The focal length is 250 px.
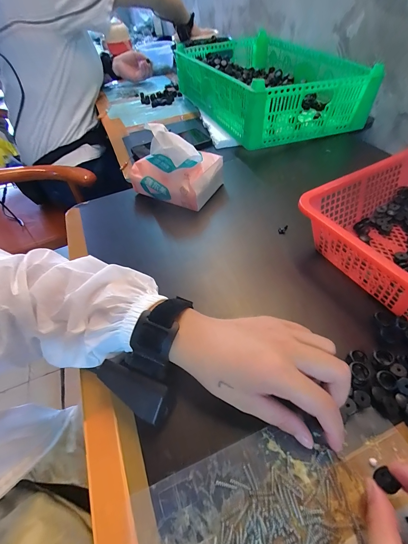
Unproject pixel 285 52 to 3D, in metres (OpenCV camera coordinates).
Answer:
(0.225, -0.604, 0.702)

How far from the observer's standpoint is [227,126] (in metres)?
0.56

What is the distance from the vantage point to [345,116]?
53.2cm

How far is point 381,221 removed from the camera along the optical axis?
352 mm

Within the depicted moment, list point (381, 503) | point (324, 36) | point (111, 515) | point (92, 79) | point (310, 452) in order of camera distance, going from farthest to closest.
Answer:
point (92, 79) > point (324, 36) > point (310, 452) > point (111, 515) > point (381, 503)

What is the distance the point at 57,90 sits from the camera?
0.73 meters

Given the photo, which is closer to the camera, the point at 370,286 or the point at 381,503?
the point at 381,503

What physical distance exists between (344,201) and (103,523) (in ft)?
1.31

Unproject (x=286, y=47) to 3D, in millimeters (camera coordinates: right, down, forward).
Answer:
(225, -612, 694)

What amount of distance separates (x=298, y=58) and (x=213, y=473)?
2.873 ft

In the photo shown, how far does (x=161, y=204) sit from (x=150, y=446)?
346 millimetres

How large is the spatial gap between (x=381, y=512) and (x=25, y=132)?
43.14 inches

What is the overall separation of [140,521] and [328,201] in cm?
36.4

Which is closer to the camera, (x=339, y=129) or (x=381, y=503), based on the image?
(x=381, y=503)

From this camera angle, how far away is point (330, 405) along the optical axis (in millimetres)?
184

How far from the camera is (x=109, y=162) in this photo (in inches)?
34.10

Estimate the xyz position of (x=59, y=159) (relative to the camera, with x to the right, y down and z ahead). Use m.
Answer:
(-0.447, -0.347, 0.786)

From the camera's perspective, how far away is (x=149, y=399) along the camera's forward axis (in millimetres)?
209

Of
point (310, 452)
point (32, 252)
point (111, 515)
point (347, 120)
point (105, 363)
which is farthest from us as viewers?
point (347, 120)

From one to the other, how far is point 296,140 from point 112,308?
50.9 cm

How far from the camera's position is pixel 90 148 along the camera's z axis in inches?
32.75

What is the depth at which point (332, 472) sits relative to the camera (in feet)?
0.64

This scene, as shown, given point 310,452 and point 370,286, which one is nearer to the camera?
point 310,452
